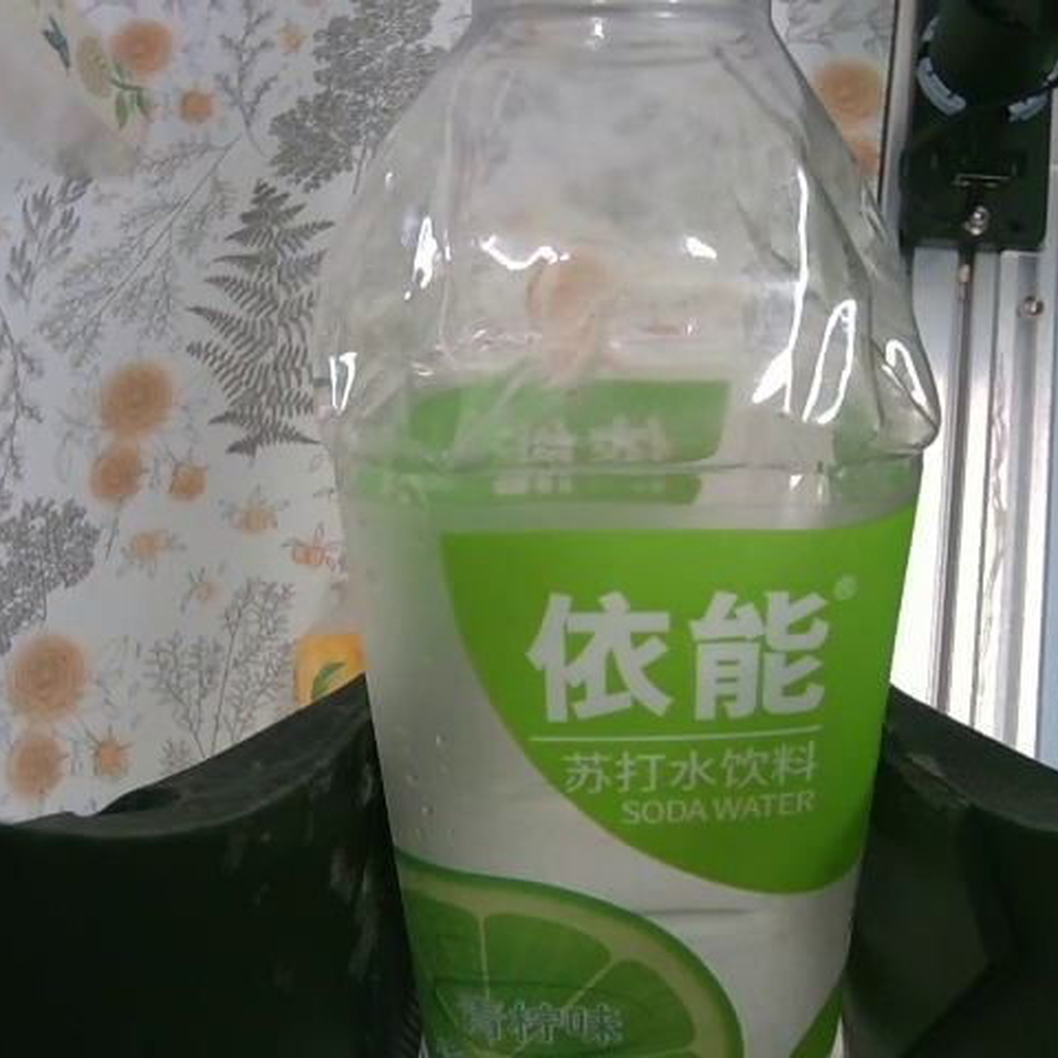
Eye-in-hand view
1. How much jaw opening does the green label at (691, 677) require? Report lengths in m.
0.036
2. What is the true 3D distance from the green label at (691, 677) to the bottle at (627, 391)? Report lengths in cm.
2.5
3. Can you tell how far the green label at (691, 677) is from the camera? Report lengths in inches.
2.9
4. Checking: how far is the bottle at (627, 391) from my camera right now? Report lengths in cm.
6.9
